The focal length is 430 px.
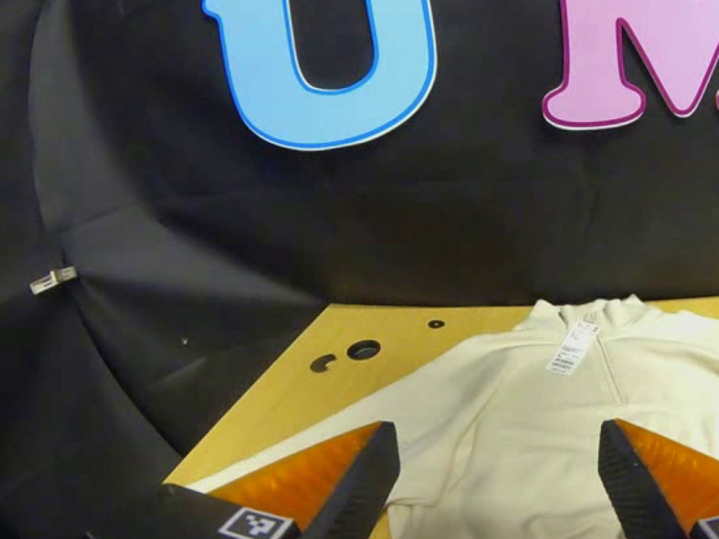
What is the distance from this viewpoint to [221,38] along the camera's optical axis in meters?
0.50

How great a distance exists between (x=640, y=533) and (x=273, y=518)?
0.324 feet

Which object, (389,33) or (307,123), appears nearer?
(389,33)

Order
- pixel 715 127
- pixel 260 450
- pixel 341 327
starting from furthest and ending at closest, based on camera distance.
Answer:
pixel 341 327 → pixel 260 450 → pixel 715 127

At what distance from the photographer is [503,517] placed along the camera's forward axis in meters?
0.29

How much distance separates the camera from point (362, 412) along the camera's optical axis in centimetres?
49.4

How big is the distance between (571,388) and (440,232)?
11.60 inches

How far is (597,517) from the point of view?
0.836ft

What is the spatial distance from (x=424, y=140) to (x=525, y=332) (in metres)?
0.32

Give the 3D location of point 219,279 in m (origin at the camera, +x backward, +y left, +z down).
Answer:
(-0.775, 0.271, 0.025)

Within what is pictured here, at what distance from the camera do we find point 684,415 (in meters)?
0.30

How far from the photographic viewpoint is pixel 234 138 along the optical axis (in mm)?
586

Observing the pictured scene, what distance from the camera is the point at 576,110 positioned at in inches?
15.05

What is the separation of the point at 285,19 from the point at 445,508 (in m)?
0.64

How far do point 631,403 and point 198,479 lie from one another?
52.2 cm

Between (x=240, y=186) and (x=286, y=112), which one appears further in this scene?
(x=240, y=186)

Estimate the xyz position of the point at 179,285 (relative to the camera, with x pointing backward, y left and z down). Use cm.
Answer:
(-76.6, 35.6, 3.8)

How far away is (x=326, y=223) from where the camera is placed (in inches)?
24.89

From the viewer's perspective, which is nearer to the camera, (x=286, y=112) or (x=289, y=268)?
(x=286, y=112)

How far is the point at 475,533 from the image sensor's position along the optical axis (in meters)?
0.29

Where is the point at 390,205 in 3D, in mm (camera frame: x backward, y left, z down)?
(-570, -40, -99)

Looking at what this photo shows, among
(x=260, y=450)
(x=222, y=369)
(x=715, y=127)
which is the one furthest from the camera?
(x=222, y=369)

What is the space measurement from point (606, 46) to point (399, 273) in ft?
1.55
